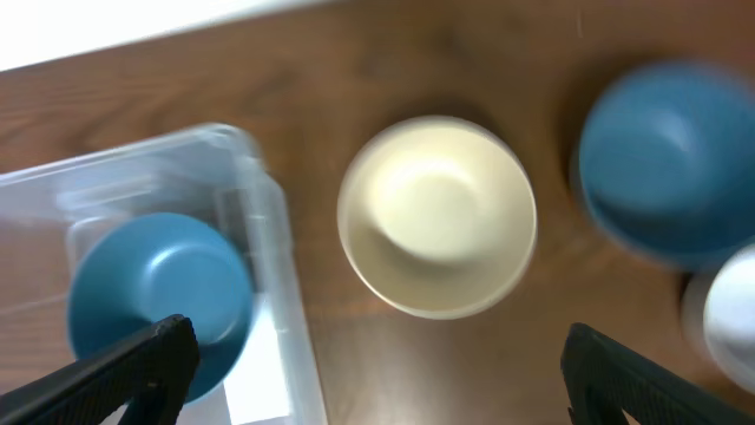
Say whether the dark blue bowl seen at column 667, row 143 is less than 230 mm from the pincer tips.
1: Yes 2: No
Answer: 2
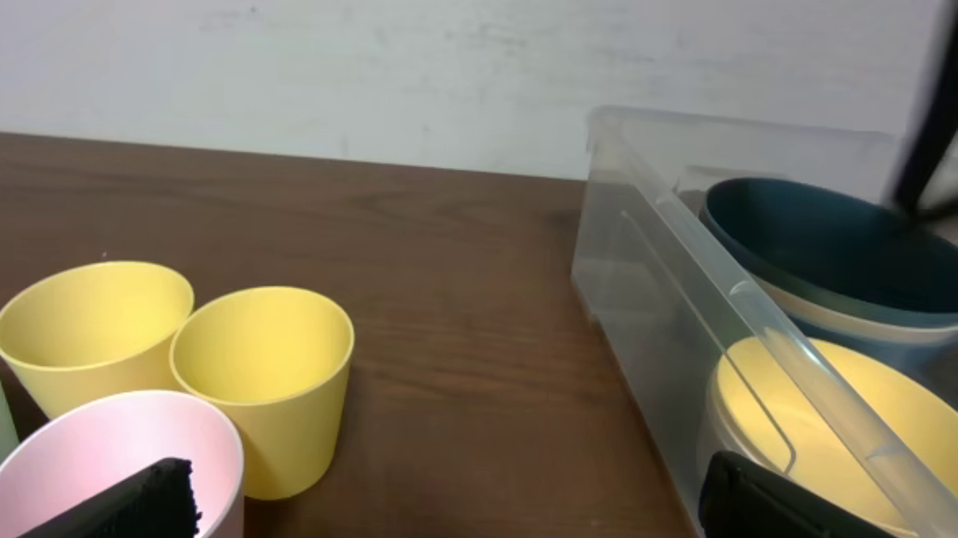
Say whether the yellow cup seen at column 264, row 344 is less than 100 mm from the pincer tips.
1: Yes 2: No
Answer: 2
